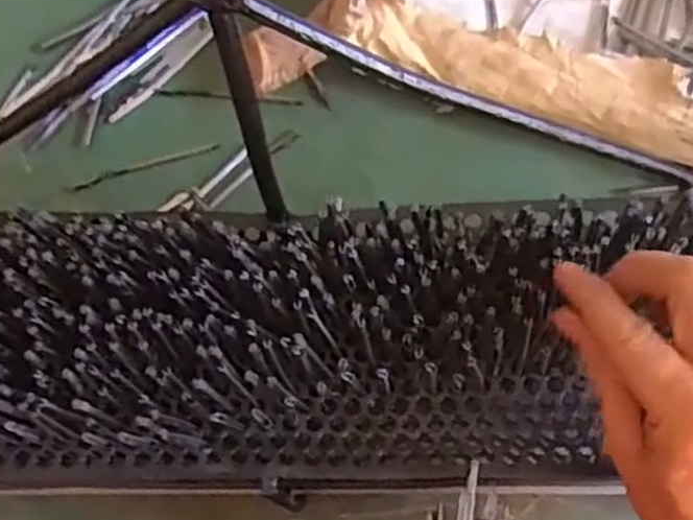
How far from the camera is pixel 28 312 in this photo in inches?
14.29

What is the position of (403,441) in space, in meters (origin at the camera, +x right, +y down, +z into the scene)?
(0.028, 0.089, 0.368)

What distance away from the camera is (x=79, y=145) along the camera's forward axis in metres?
0.551

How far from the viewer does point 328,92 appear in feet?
1.788

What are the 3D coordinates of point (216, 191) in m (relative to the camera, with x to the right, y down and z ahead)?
(-0.085, -0.043, 0.527)

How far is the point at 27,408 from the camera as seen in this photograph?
1.144 ft

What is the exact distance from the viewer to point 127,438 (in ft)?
1.223

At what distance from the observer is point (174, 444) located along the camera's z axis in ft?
1.223

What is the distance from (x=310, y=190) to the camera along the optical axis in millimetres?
503

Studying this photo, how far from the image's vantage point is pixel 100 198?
21.40 inches

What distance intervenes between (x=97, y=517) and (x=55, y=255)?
0.563 feet

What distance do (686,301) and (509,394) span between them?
11.8 cm

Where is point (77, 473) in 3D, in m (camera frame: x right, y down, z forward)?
(-0.129, 0.105, 0.375)

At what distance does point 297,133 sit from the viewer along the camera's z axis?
534 mm
